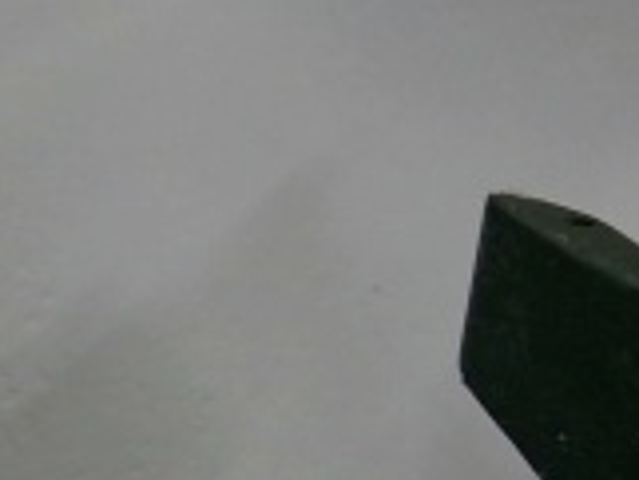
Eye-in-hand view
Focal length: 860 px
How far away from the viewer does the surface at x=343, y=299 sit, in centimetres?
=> 14.7
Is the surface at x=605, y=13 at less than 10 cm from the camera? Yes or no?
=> No.
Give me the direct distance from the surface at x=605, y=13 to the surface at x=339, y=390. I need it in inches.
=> 3.8
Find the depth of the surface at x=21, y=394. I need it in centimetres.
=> 12.7
